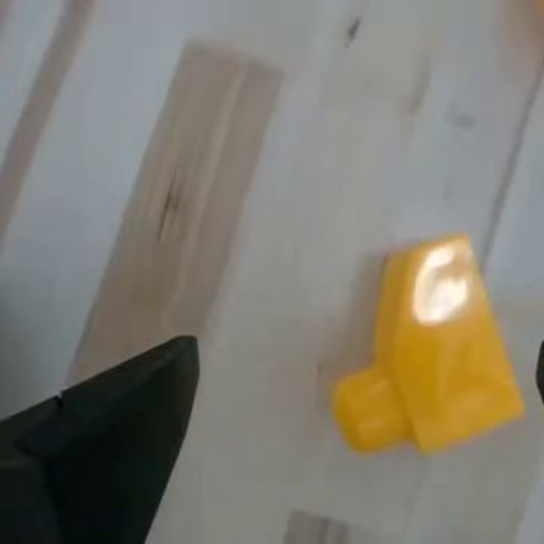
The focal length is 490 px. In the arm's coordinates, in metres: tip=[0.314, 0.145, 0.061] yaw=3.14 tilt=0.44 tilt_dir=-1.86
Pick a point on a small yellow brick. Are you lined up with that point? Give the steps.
Small yellow brick: at (437, 363)
Spot straight below the gripper: (327, 336)
Error right in the picture ≈ 0.032 m
Error up in the picture ≈ -0.007 m
Picture right, in the arm's axes = (cos(yaw), sin(yaw)) = (cos(3.14), sin(3.14)) = (-1.000, 0.002)
Picture up, in the arm's axes = (-sin(yaw), cos(yaw)) = (-0.002, -1.000)
Move = error right * picture right + error up * picture up = 0.032 * (-1.000, 0.002) + (-0.007) * (-0.002, -1.000) = (-0.032, 0.007) m
Target = tip + move = (0.314, 0.145) + (-0.032, 0.007) = (0.282, 0.152) m
Length of the move = sqrt((-0.032)^2 + 0.007^2) = 0.033 m
Lined up (within 0.02 m)? 0.033 >= 0.02, so no
